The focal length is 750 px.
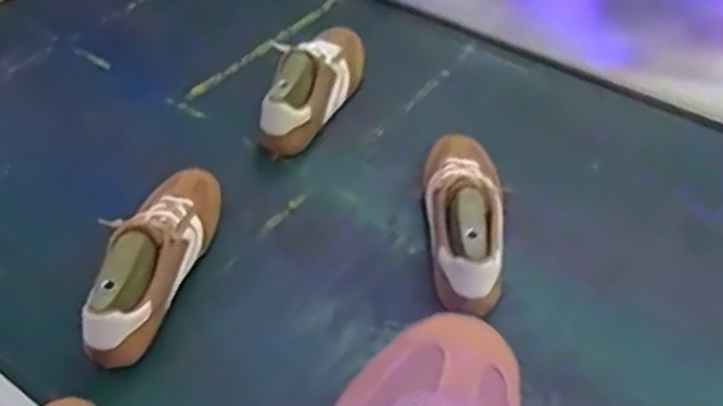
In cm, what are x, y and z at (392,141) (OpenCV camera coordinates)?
(4.3, -8.5, 105.4)

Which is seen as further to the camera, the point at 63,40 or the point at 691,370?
the point at 63,40

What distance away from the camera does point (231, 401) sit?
0.761 metres

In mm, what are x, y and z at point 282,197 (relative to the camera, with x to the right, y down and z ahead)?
(-102, -7, 966)

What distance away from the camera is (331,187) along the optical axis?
3.201ft

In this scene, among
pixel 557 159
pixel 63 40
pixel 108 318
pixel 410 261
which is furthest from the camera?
pixel 63 40

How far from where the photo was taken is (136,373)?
76.8 centimetres

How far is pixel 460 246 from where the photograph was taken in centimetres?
79.6

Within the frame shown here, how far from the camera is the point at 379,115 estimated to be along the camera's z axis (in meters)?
1.097

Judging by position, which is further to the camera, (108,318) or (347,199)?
(347,199)

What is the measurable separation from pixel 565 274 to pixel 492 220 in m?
0.120

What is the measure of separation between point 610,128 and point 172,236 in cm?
60.8

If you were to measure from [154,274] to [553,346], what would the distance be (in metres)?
0.426

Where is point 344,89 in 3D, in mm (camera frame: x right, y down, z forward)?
(-24, -162, 1082)

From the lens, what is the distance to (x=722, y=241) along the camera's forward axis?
3.023ft

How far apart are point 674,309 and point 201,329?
527mm

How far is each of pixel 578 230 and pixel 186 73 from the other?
26.67 inches

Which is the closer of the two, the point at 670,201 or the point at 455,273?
the point at 455,273

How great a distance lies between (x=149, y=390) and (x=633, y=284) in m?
0.550

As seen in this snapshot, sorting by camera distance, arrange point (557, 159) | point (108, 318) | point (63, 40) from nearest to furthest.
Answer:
point (108, 318)
point (557, 159)
point (63, 40)

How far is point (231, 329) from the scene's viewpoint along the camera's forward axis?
808mm

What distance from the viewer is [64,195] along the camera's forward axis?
39.02 inches

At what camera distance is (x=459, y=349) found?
38.6 centimetres
